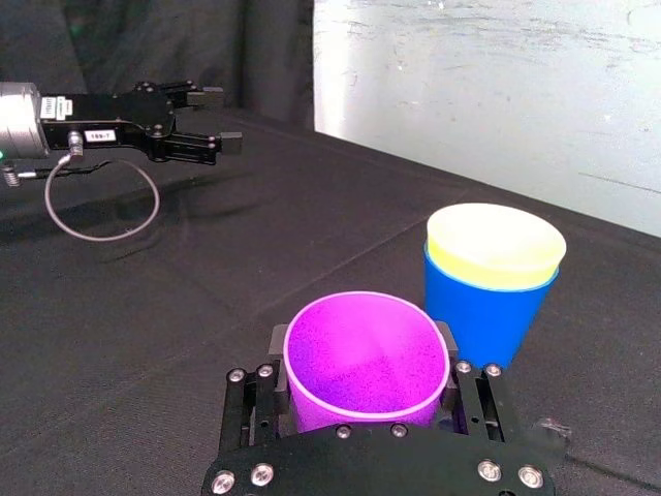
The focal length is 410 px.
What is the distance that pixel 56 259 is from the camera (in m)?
0.347

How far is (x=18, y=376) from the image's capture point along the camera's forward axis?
0.783 ft

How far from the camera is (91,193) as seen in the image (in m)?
0.462

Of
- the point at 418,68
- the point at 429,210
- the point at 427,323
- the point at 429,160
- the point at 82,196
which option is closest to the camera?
the point at 427,323

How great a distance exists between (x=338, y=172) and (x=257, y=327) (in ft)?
0.974

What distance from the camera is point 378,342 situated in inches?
7.30

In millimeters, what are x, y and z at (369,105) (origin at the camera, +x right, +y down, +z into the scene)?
(79, -340, 928)

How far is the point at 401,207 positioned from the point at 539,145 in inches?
15.25

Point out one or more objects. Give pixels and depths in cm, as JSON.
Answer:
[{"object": "yellow-green cup", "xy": [496, 242], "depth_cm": 18.4}, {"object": "purple cup", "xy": [367, 357], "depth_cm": 18.8}]

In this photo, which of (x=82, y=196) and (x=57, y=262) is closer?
(x=57, y=262)

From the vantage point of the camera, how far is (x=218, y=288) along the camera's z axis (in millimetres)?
312

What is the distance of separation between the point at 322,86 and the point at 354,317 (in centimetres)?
94.5

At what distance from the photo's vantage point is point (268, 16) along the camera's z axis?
79.7 cm

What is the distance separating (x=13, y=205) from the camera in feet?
1.436

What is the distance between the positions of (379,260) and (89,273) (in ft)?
0.784

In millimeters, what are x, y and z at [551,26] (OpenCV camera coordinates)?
(323, -341, 601)

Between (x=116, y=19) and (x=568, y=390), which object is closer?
(x=568, y=390)

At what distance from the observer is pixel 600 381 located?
0.769 feet
